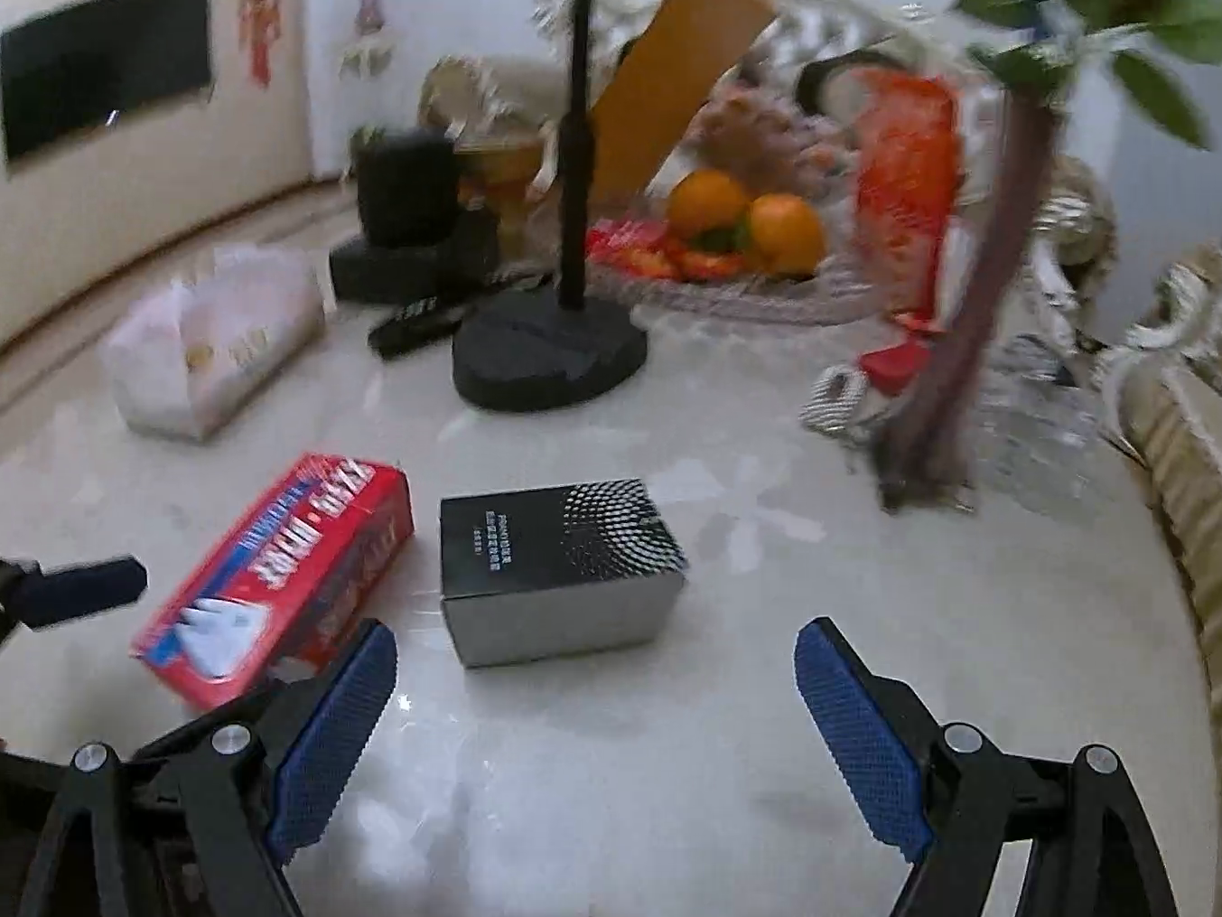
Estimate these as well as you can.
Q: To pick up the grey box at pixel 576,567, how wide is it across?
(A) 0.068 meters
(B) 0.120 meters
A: (A)
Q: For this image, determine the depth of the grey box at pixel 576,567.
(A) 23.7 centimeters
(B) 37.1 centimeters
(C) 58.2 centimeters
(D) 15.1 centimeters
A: (D)
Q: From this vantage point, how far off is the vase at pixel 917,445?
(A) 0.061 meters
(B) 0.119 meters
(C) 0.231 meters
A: (C)
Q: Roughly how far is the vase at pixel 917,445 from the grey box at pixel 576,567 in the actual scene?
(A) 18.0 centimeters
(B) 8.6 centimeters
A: (A)
